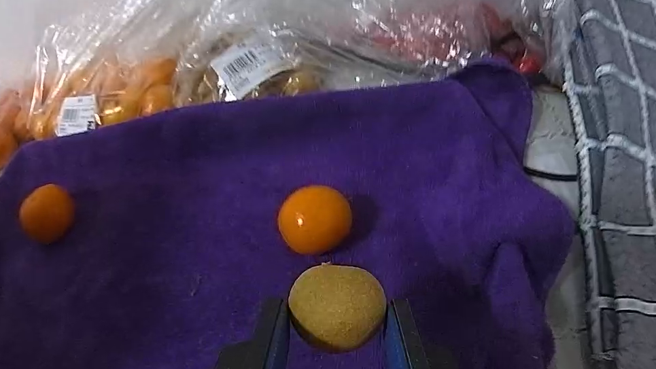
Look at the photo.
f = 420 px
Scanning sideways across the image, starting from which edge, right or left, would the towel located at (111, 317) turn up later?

Right

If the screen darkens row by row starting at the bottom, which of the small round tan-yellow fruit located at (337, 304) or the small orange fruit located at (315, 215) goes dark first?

The small round tan-yellow fruit

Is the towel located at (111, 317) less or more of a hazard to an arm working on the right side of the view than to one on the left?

Less

